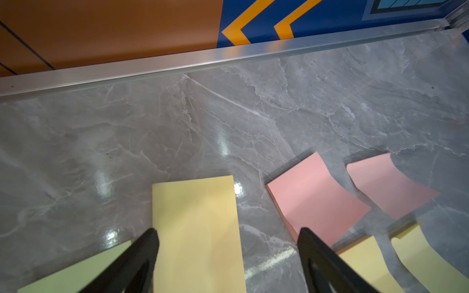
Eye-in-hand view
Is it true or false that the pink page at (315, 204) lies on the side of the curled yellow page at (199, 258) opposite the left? true
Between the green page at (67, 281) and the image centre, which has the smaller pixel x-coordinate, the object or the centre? the object
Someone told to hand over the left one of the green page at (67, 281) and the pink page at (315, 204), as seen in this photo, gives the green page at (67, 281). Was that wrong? no
